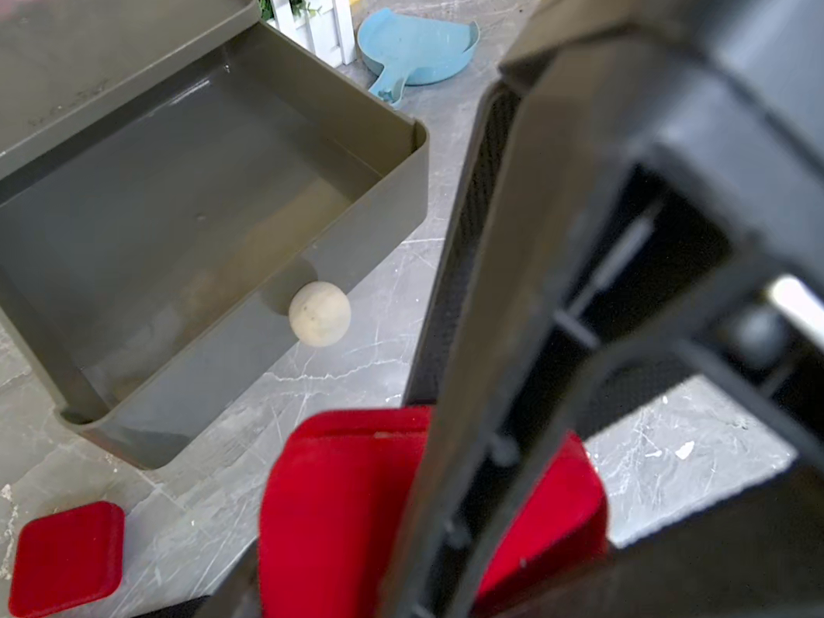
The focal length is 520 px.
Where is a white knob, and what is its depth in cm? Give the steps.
Position in the image: (321, 303)
Opposite edges: (290, 323), (349, 304)
Apparent size = sqrt((349 - 290)^2 + (323 - 304)^2) = 62 px
Actual size ≈ 2.7 cm
Distance = focal length * actual size / apparent size = 520 * 2.7 / 62 = 22.6 cm
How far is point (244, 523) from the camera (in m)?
0.36
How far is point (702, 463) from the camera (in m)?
0.37
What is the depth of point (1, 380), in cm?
41.5
